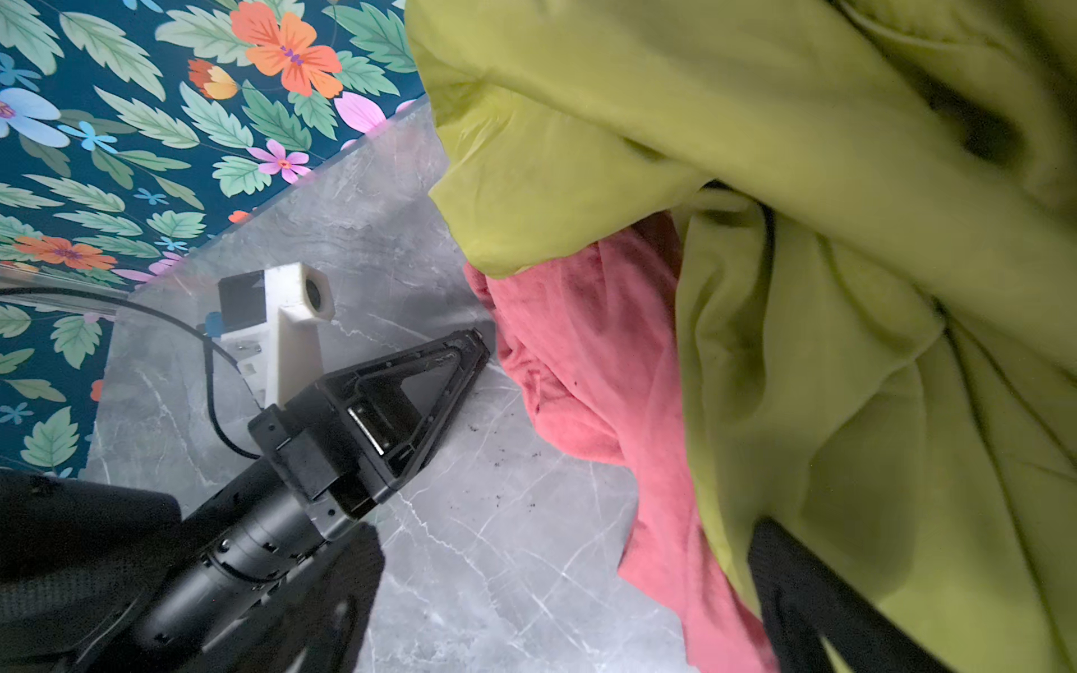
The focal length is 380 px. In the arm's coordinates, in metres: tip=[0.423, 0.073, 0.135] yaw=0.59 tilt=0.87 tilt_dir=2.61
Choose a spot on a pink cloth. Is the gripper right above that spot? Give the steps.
Pink cloth: pixel (594, 361)
Going straight down, the gripper lands at: (646, 499)
Offset right in the picture ~ -0.015 m
Offset up in the picture ~ 0.056 m
Picture right, in the arm's axes = (cos(yaw), sin(yaw)) = (cos(0.59), sin(0.59)) = (0.831, 0.556)
Picture up, in the arm's axes = (-sin(yaw), cos(yaw)) = (-0.556, 0.831)
Move = offset right * picture right + offset up * picture up = -0.015 * (0.831, 0.556) + 0.056 * (-0.556, 0.831) = (-0.044, 0.038) m
New position = tip + move = (0.423, 0.073) + (-0.044, 0.038) = (0.379, 0.111) m
Length of the move = sqrt((-0.044)**2 + 0.038**2) = 0.058 m
Lined up (within 0.02 m)? 0.058 >= 0.02, so no
